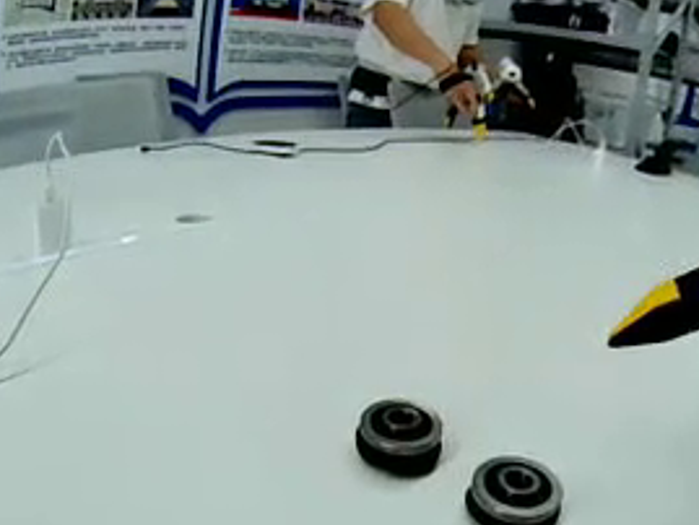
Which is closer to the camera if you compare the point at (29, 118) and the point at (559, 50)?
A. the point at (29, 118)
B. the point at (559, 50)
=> A
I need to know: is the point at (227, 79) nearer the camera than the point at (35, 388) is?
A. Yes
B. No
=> B
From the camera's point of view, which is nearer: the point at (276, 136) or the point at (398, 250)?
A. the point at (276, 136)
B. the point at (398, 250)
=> B
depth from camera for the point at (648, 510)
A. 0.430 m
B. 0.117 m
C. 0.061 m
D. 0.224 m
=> D
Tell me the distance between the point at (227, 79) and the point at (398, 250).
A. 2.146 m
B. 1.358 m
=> A
